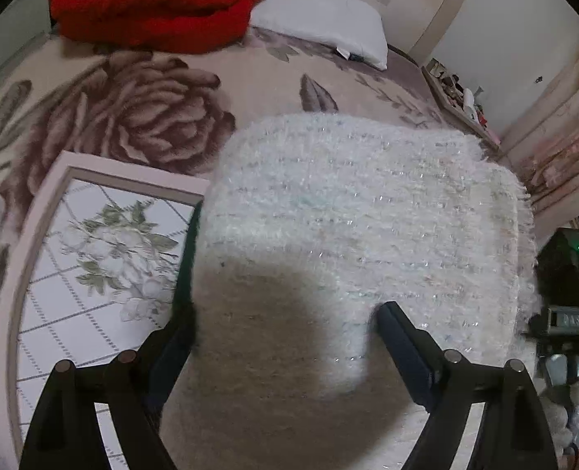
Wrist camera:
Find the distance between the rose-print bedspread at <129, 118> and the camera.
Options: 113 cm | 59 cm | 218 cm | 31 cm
31 cm
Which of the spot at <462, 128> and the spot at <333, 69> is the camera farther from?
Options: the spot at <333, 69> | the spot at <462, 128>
the spot at <462, 128>
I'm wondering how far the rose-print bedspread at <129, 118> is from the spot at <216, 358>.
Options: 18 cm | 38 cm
38 cm
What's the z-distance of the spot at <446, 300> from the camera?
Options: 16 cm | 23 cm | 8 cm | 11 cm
11 cm
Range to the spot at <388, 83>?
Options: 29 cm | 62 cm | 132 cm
62 cm
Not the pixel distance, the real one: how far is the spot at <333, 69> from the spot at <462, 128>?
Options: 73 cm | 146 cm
73 cm
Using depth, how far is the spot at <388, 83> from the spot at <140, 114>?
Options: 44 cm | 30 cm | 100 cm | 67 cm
67 cm
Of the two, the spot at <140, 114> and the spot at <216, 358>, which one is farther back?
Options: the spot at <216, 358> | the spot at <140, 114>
the spot at <140, 114>
